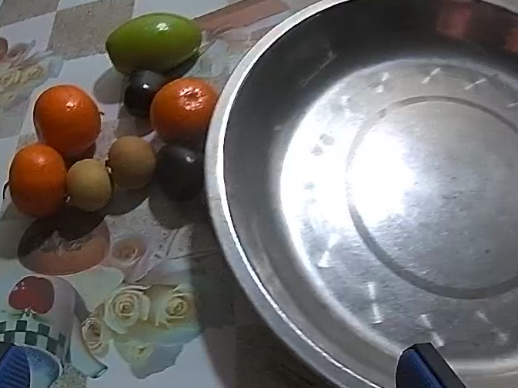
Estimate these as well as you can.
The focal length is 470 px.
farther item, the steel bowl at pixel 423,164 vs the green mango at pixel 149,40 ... the green mango
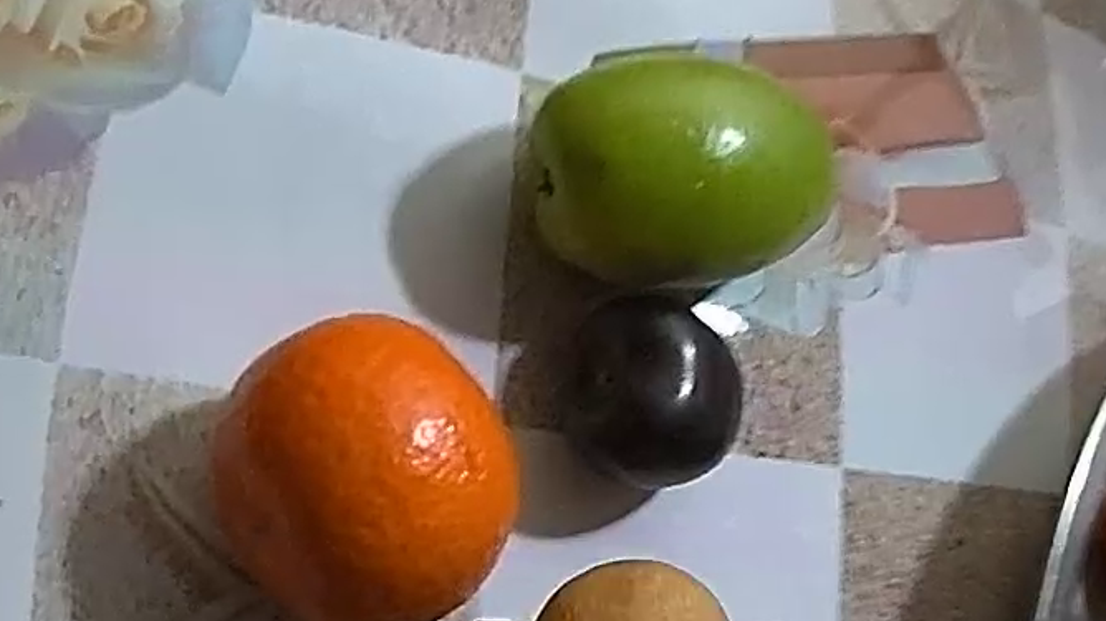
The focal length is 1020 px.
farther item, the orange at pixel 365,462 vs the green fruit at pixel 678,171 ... the green fruit
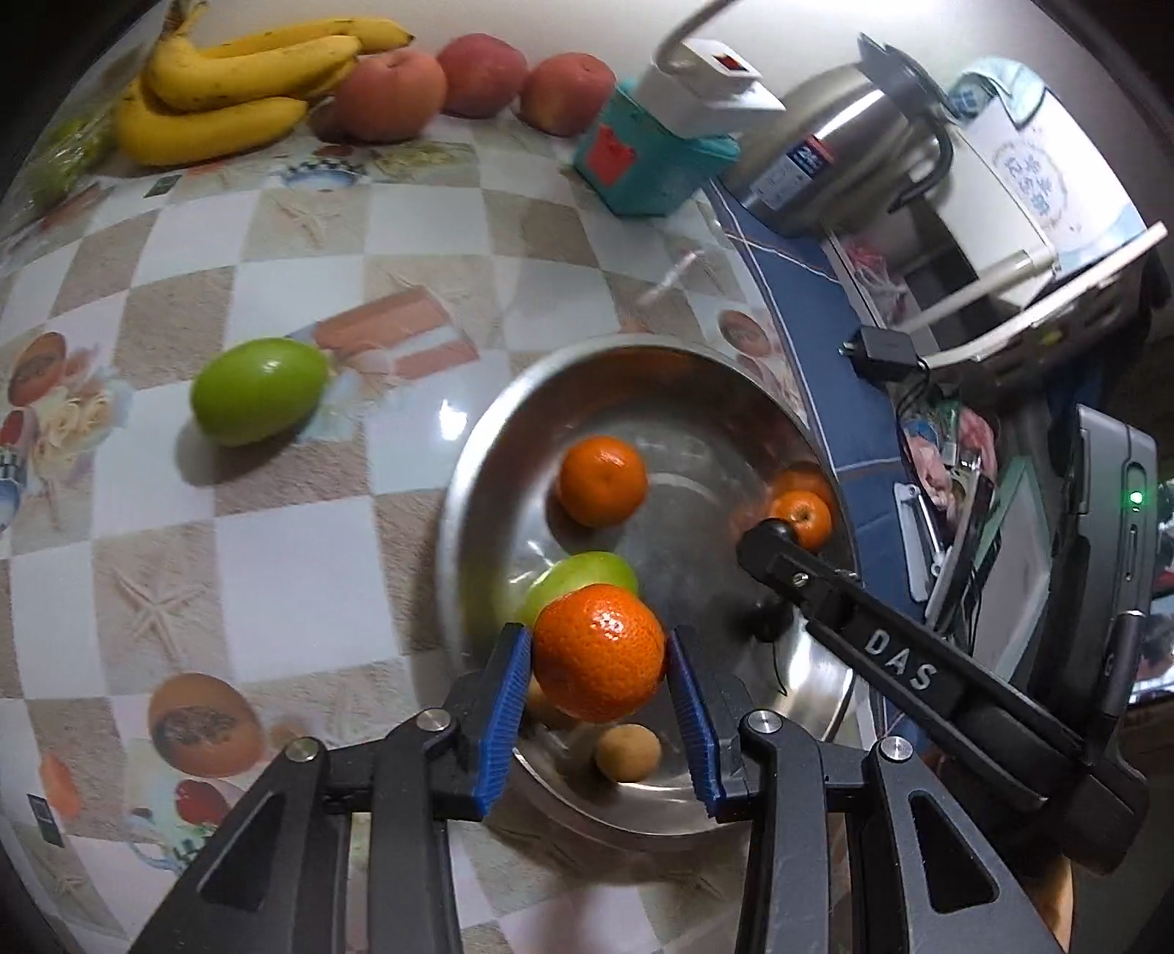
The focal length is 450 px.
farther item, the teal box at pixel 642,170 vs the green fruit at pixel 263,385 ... the teal box
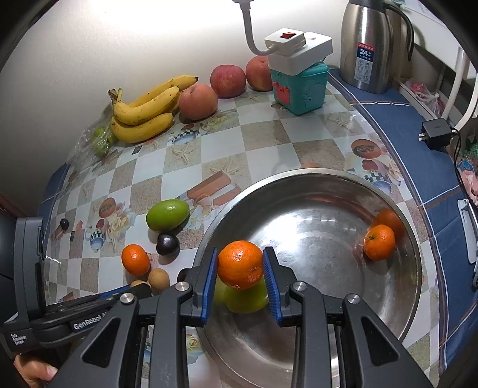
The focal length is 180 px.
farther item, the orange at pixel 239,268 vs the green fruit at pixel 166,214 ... the green fruit
